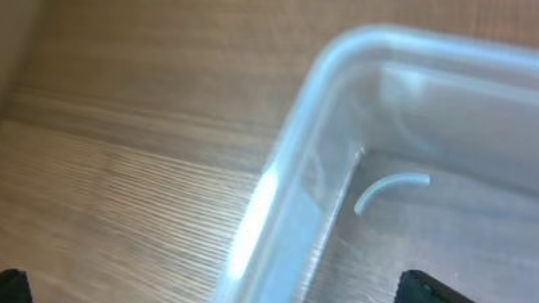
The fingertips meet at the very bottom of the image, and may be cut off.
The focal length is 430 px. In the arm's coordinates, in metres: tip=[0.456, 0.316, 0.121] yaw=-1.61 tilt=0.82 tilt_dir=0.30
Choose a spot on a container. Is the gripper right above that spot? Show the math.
Container: at (453, 170)
Going straight down, the gripper lands at: (304, 283)
Offset right in the picture ≈ 0.075 m
Offset up in the picture ≈ 0.053 m
Picture right, in the arm's axes = (cos(yaw), sin(yaw)) = (cos(-1.61), sin(-1.61)) = (-0.039, -0.999)
Picture up, in the arm's axes = (-sin(yaw), cos(yaw)) = (0.999, -0.039)
Move = offset right * picture right + offset up * picture up = 0.075 * (-0.039, -0.999) + 0.053 * (0.999, -0.039) = (0.050, -0.077) m
Goal = tip + move = (0.456, 0.316) + (0.050, -0.077) = (0.506, 0.239) m
Distance to move = sqrt(0.050^2 + (-0.077)^2) = 0.092 m
Lined up (within 0.02 m)? 0.092 >= 0.02, so no
